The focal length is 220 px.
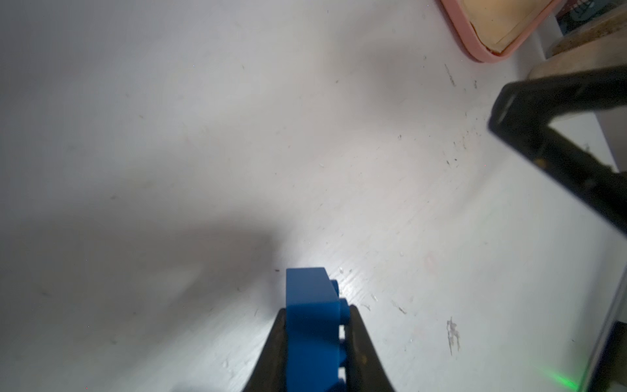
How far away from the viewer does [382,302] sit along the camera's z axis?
0.152 metres

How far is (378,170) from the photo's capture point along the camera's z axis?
0.156 m

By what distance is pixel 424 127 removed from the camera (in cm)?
17.5

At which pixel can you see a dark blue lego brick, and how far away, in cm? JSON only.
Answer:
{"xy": [310, 325], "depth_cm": 8.0}

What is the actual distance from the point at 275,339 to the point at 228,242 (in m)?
0.058

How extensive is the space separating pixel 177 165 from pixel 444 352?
0.729ft

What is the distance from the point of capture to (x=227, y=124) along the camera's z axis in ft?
0.397

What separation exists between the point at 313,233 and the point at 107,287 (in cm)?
10.1

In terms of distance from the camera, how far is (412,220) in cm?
16.5

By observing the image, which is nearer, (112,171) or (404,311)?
(112,171)

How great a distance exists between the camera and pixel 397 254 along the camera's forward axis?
0.520ft

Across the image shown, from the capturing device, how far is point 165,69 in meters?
0.112

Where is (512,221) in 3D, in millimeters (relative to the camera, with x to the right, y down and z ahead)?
(193, 27, 211)

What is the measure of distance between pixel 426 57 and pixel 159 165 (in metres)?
0.207

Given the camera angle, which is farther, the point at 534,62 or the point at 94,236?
the point at 534,62

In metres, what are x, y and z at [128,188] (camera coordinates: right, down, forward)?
(-0.087, -0.001, 0.104)

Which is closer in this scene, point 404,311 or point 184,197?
point 184,197

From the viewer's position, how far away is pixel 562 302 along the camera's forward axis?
233 millimetres
